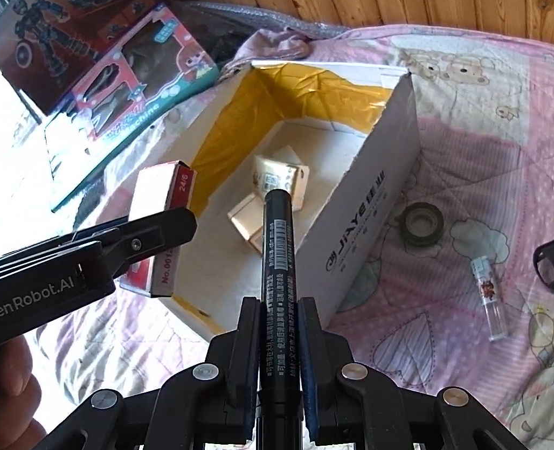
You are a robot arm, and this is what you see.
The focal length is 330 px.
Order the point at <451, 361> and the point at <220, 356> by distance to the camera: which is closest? The point at <220, 356>
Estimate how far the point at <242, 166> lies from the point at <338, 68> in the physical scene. 19.8cm
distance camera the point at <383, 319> 29.7cm
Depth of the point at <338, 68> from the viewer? 34.1cm
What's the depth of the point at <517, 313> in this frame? 24.0cm
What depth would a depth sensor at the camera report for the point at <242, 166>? 47.0cm
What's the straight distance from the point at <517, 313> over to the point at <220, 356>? 28.6cm
